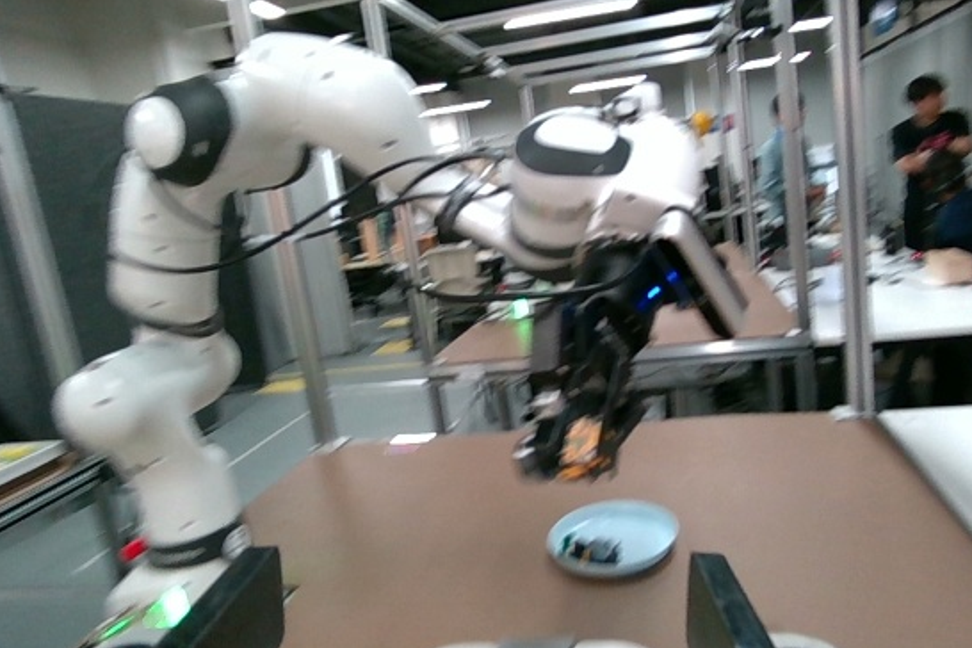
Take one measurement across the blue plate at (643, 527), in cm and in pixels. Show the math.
Physical size ≈ 18.4 cm
Edges: (547, 539), (675, 539)
Apparent size = 675 - 547 = 128 px
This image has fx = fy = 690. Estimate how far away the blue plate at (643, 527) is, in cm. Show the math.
Distance = focal length × physical size / apparent size = 690 × 18.4 / 128 = 99.2 cm
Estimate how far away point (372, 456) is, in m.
1.490
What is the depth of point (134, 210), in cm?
71.8
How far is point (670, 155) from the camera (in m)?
0.629
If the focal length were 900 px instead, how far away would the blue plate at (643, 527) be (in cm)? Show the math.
Distance = focal length × physical size / apparent size = 900 × 18.4 / 128 = 129.4 cm
